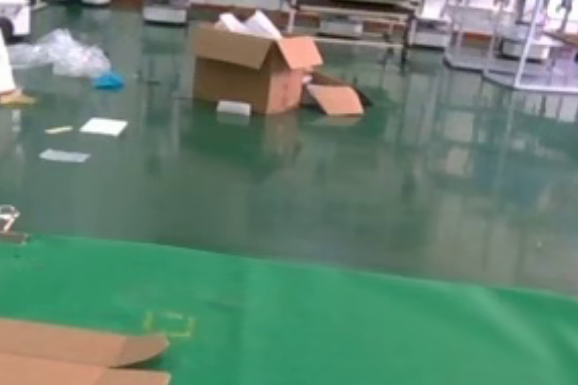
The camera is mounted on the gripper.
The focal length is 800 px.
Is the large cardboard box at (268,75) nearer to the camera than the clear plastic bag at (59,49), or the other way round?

The large cardboard box.

